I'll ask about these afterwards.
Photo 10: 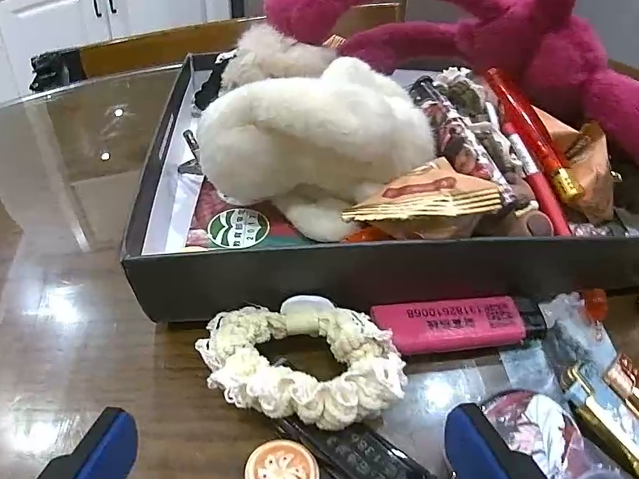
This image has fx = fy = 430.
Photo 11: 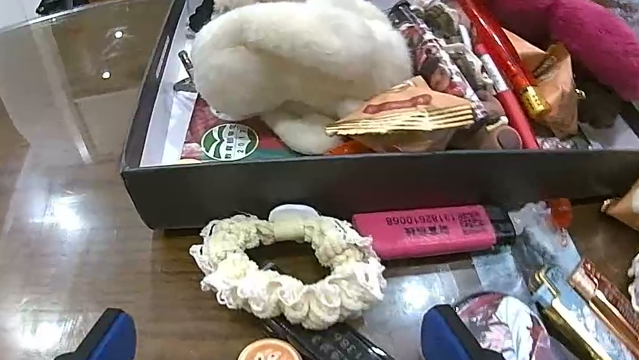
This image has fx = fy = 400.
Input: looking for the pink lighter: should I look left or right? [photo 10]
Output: right
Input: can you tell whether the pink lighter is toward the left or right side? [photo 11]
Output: right
